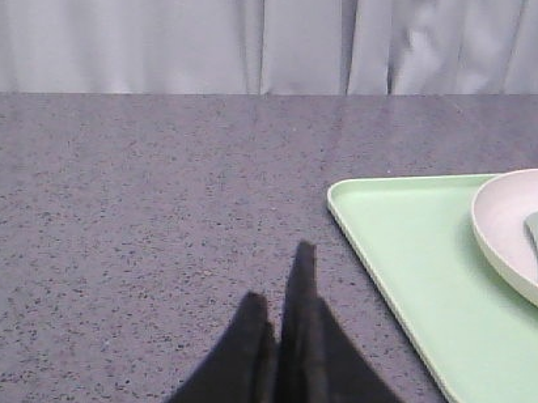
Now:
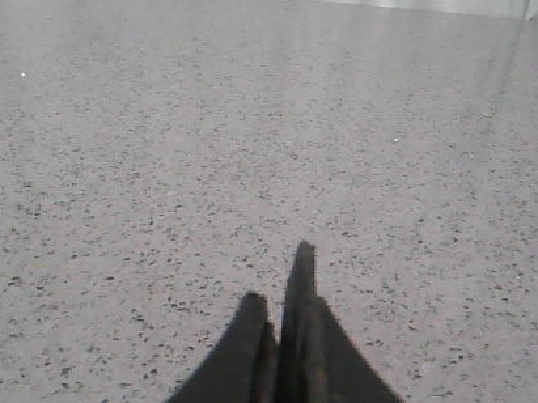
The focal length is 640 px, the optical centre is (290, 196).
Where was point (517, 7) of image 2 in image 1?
[251, 83]
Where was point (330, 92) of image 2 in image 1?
[39, 268]
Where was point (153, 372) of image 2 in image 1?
out of view
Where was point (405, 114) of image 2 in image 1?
[121, 291]
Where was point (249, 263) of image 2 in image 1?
out of view
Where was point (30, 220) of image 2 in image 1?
out of view
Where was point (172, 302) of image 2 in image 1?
out of view
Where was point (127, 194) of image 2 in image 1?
out of view
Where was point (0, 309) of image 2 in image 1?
out of view
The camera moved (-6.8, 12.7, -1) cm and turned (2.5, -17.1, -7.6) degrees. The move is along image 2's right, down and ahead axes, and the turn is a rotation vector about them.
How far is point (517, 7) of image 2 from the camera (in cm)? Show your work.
Match in image 1: (251, 83)
Lens distortion: small
Without the rotation = (251, 83) rotated by (-2.5, 17.1, 7.6) degrees = (458, 117)
Parallax in y = 117 - 7 = 110 px
Pixels from centre = 117 - 196 = -79 px
Depth = (focal length × move down - pixels from centre × move ahead) / parallax = (640 × 12.7 - (-79) × (-1)) / 110 = (8128 - 79) / 110 = 8049 / 110 = 73.2 cm
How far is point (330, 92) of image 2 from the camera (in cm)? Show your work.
Match in image 1: (39, 268)
Lens distortion: small
Without the rotation = (39, 268) rotated by (-2.5, 17.1, 7.6) degrees = (232, 271)
Parallax in y = 271 - 92 = 179 px
Pixels from centre = 271 - 196 = 75 px
Depth = (focal length × move down - pixels from centre × move ahead) / parallax = (640 × 12.7 - 75 × (-1)) / 179 = (8128 - (-75)) / 179 = 8203 / 179 = 45.8 cm
